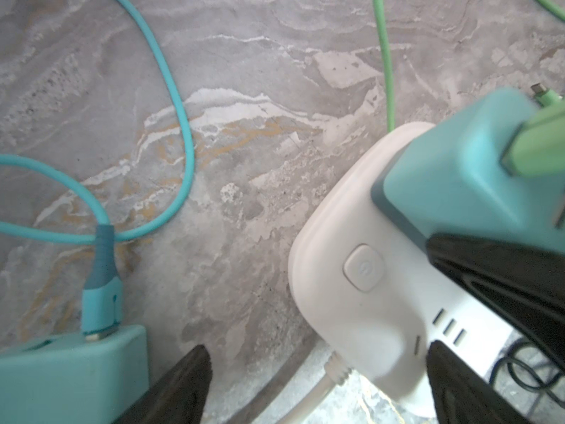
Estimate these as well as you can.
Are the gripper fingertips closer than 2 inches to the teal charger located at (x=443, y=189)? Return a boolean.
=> false
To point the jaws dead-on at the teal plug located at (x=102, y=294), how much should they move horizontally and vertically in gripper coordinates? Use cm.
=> left: 7.7 centimeters and up: 2.6 centimeters
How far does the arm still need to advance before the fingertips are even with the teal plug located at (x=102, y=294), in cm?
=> approx. 0.5 centimeters
